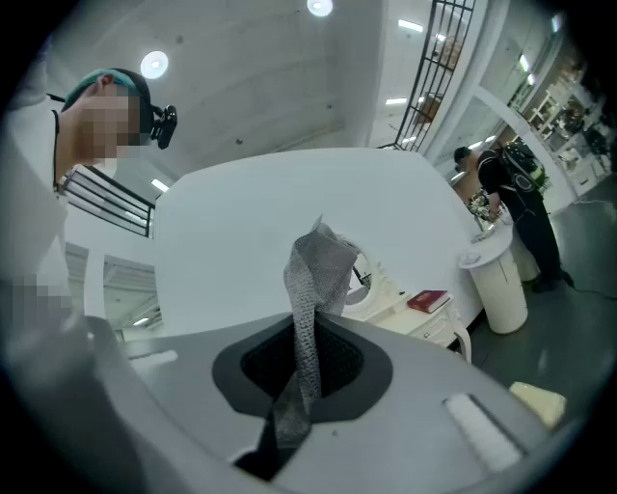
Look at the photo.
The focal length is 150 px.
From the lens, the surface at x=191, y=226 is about 1.56 metres away.
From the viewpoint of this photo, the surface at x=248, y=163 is 1.73 metres away.
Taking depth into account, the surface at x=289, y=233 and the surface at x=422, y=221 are 1.31 metres apart.
